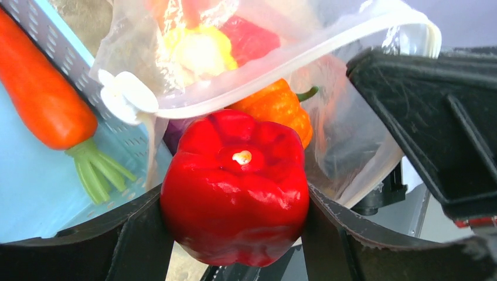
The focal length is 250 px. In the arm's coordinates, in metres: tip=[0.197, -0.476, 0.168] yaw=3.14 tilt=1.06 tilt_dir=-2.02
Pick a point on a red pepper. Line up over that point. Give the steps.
Red pepper: at (235, 193)
Going straight down, the gripper lands at: (158, 171)
Error right in the picture ≈ -0.030 m (as if seen from straight overhead; perspective puts the point's pixel right of the landing spot)
Error up in the picture ≈ 0.001 m
Picture right, in the arm's axes = (cos(yaw), sin(yaw)) = (cos(3.14), sin(3.14)) = (-1.000, 0.002)
Picture up, in the arm's axes = (-sin(yaw), cos(yaw)) = (-0.002, -1.000)
Move = error right * picture right + error up * picture up = -0.030 * (-1.000, 0.002) + 0.001 * (-0.002, -1.000) = (0.030, -0.001) m
Goal = tip + move = (0.197, -0.476) + (0.030, -0.001) = (0.227, -0.477) m
Distance to move = sqrt(0.030^2 + (-0.001)^2) = 0.030 m
Lined up before moving (within 0.02 m)? 0.030 >= 0.02, so no
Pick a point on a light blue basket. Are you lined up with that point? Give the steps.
Light blue basket: at (47, 205)
Going straight down, the gripper lands at: (158, 171)
Error right in the picture ≈ -0.092 m
Error up in the picture ≈ -0.025 m
Picture right, in the arm's axes = (cos(yaw), sin(yaw)) = (cos(3.14), sin(3.14)) = (-1.000, 0.002)
Picture up, in the arm's axes = (-sin(yaw), cos(yaw)) = (-0.002, -1.000)
Move = error right * picture right + error up * picture up = -0.092 * (-1.000, 0.002) + (-0.025) * (-0.002, -1.000) = (0.092, 0.025) m
Goal = tip + move = (0.197, -0.476) + (0.092, 0.025) = (0.289, -0.451) m
Distance to move = sqrt(0.092^2 + 0.025^2) = 0.095 m
Lined up (within 0.02 m)? 0.095 >= 0.02, so no
